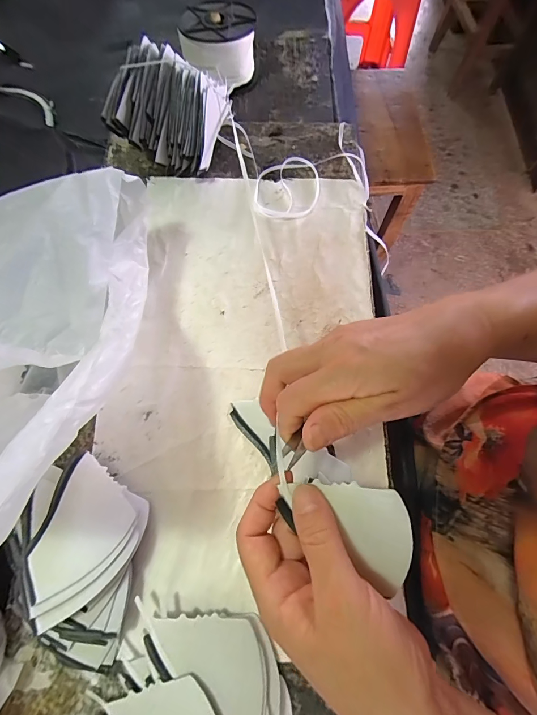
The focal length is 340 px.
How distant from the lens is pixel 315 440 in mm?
198

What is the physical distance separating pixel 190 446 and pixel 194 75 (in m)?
0.354

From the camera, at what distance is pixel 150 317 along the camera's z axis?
1.089 feet

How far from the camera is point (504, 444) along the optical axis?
323 millimetres

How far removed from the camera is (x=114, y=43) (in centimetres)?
51.7

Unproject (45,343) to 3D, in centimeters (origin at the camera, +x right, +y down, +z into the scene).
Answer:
(-14.9, -0.9, 23.1)

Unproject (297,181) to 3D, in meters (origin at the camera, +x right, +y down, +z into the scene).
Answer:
(0.033, -0.201, 0.392)

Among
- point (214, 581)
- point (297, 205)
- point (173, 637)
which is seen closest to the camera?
point (173, 637)

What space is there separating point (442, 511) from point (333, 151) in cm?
41.2

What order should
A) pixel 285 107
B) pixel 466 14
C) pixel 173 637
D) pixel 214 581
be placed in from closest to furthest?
pixel 173 637 → pixel 214 581 → pixel 285 107 → pixel 466 14

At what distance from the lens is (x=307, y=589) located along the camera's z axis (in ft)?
0.607

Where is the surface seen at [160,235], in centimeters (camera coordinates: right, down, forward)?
(-11.4, -12.9, 36.4)

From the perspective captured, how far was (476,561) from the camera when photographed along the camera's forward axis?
30.1 centimetres

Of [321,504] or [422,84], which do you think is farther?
[422,84]

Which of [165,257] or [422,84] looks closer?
[165,257]

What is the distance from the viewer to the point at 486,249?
4.104 ft

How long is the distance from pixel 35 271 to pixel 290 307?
0.209 m

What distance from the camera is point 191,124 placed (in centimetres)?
34.2

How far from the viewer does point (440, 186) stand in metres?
1.338

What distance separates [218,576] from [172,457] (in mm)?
97

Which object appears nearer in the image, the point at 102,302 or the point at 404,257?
the point at 102,302

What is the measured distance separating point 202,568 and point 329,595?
13.4 cm

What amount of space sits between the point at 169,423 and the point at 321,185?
30.5cm
